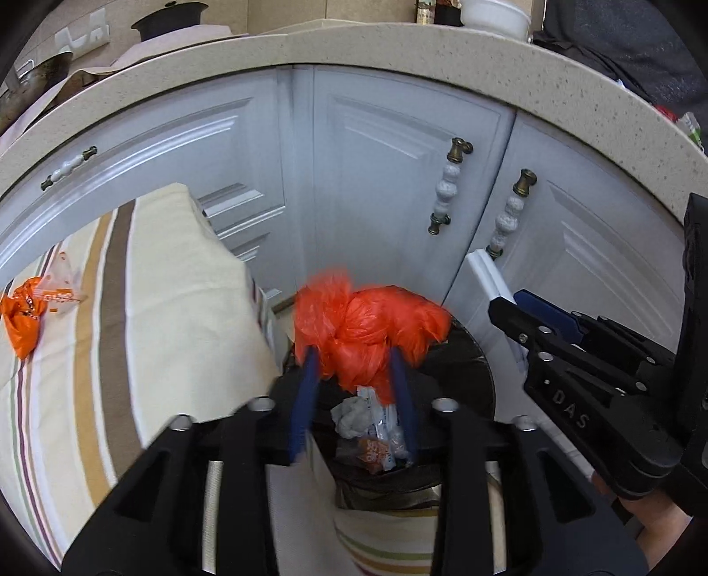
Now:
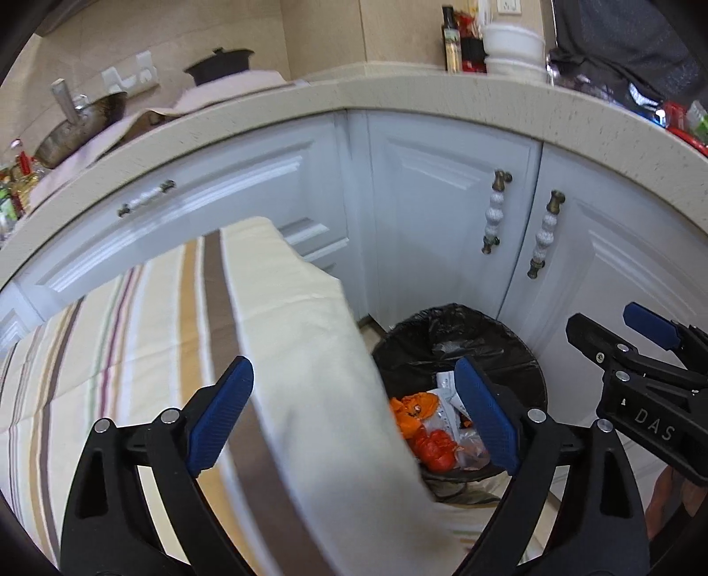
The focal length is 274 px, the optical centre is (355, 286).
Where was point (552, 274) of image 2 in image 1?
[510, 264]
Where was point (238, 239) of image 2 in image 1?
[150, 211]
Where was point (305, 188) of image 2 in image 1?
[239, 151]
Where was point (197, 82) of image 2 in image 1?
[143, 38]
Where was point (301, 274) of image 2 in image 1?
[200, 256]
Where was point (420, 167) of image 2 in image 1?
[366, 130]
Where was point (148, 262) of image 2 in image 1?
[66, 239]
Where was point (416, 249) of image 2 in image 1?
[356, 222]
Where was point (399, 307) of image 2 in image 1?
hidden
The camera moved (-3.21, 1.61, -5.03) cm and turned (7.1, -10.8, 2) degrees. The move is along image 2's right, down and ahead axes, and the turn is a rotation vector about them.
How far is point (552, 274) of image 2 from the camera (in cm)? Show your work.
In image 1: (510, 264)
Lens distortion: too large to triangulate
Depth by eye ≈ 28.4 cm
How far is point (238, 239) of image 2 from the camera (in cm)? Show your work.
In image 1: (150, 211)
Lens distortion: too large to triangulate
Depth by eye ≈ 33.2 cm
